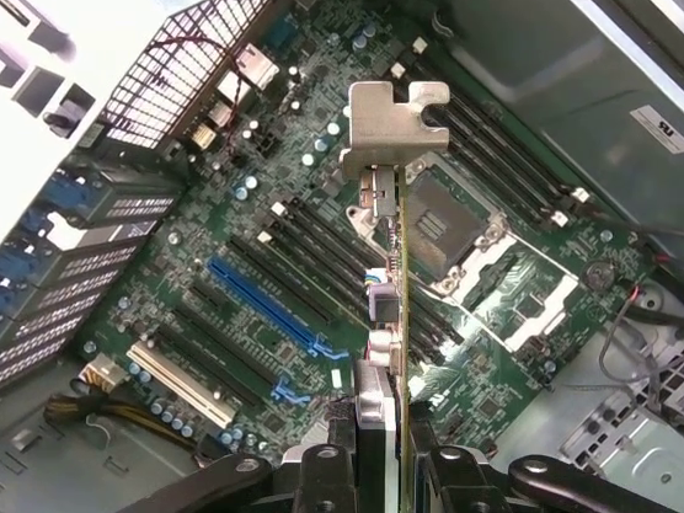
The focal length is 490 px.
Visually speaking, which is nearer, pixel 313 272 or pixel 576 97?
pixel 576 97

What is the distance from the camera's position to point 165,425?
34.6cm

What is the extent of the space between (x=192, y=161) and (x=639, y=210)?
0.29m

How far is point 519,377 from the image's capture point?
13.70 inches

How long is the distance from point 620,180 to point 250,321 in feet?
0.85

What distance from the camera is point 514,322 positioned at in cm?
34.2

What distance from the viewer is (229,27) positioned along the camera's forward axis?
265 millimetres

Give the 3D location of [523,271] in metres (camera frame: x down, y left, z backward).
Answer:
(0.010, -0.128, -0.338)

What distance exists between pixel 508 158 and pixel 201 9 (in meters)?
0.21

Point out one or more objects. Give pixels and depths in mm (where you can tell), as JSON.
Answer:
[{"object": "gpu", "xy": [393, 316]}, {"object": "processor socket", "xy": [444, 224], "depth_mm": 332}]

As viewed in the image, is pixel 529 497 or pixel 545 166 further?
pixel 545 166

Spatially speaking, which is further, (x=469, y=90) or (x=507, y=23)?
(x=469, y=90)

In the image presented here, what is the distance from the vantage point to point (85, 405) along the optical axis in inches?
11.27

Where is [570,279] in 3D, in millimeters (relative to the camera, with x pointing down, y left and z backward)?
(14, -139, -292)

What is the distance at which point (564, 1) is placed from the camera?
185 millimetres

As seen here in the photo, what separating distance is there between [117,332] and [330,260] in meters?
0.16

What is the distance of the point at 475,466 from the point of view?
110mm

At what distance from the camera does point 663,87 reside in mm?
180
